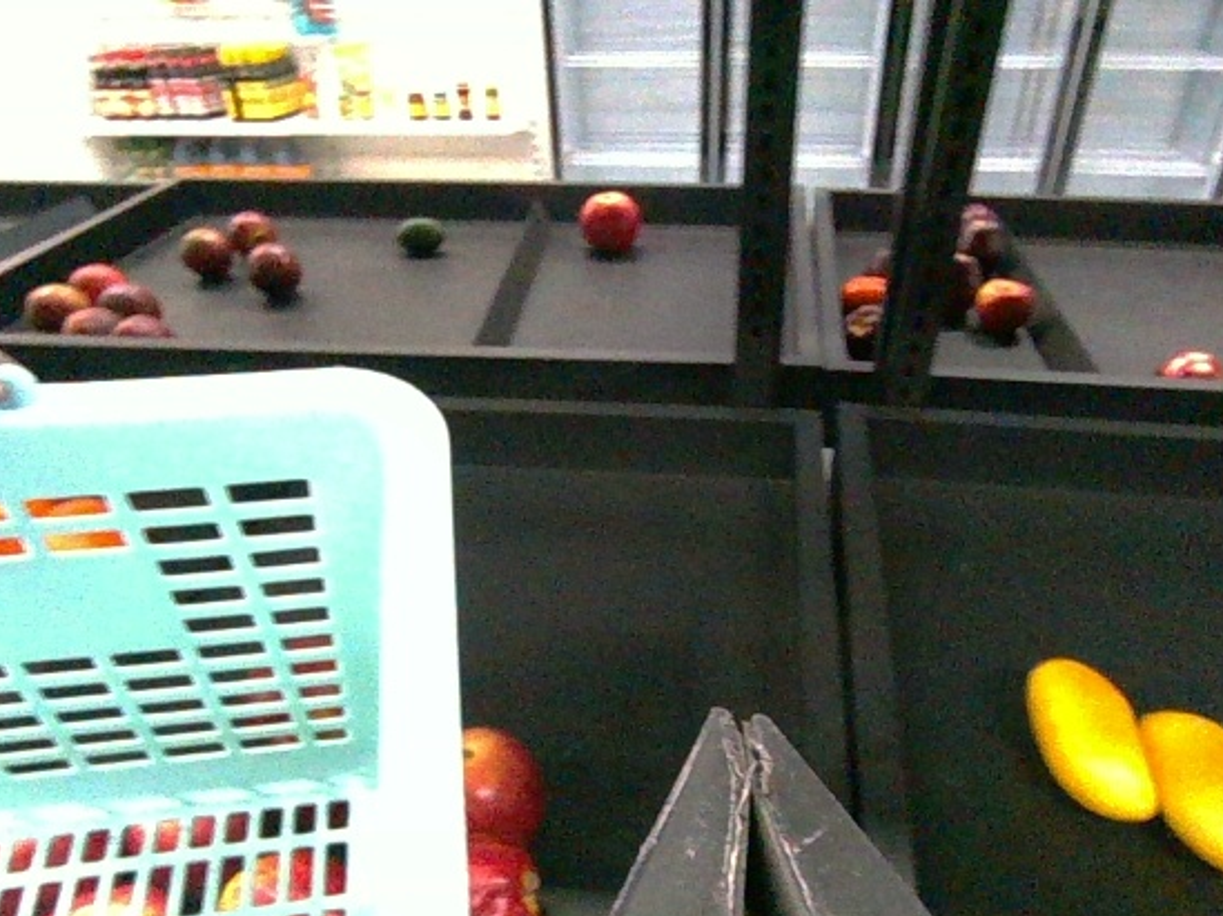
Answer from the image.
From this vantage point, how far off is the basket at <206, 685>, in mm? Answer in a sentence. The depth of the basket at <206, 685> is 344 millimeters.
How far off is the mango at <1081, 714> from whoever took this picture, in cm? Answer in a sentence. In this image, the depth of the mango at <1081, 714> is roughly 59.5 centimeters.
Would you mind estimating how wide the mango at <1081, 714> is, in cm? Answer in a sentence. The mango at <1081, 714> has a width of 6.4 centimeters.
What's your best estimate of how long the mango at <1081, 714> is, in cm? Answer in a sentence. The length of the mango at <1081, 714> is about 11.5 centimeters.
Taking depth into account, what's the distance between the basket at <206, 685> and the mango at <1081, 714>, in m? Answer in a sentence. A string stretched from the basket at <206, 685> to the mango at <1081, 714> would measure 0.527 meters.
